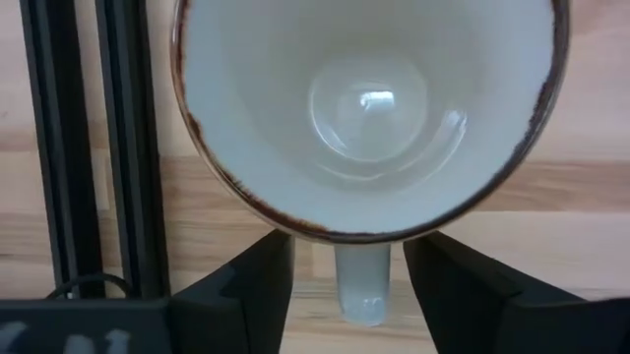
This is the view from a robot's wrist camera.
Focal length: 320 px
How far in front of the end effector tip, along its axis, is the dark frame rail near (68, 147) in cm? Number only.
10.2
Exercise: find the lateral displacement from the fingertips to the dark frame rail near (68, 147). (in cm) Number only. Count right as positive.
-17.2
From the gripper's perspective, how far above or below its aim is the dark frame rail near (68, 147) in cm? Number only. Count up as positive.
+0.5
